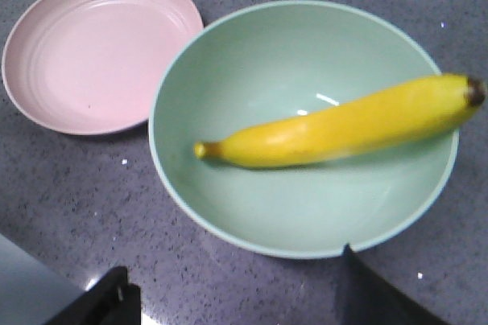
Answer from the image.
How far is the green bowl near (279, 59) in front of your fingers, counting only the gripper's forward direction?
24.8 cm
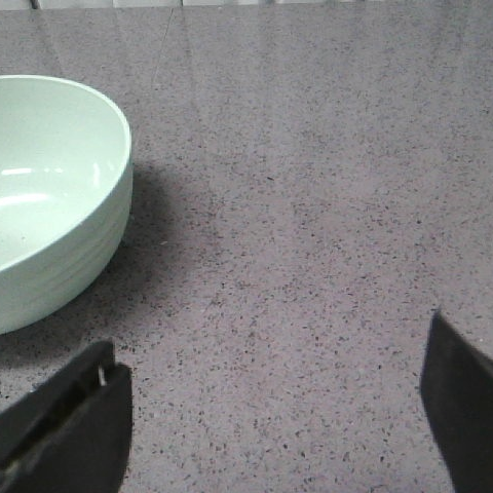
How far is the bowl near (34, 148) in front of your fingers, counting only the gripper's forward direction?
28.4 cm
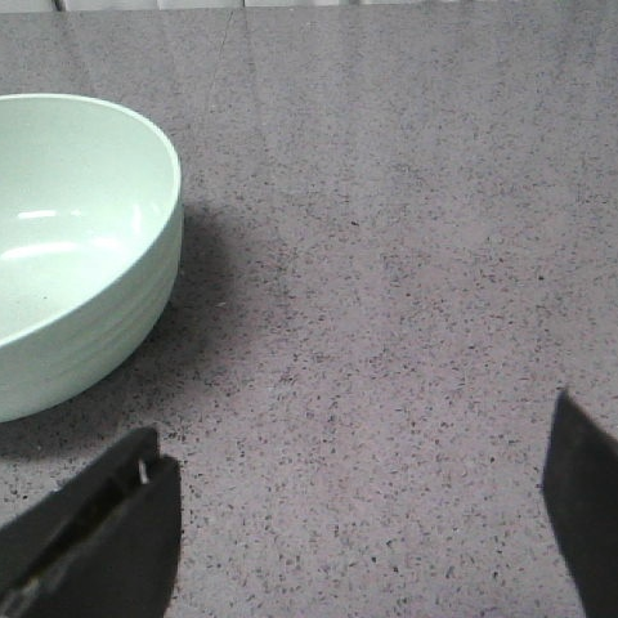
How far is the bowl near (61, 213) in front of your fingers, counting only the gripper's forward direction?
28.4 cm
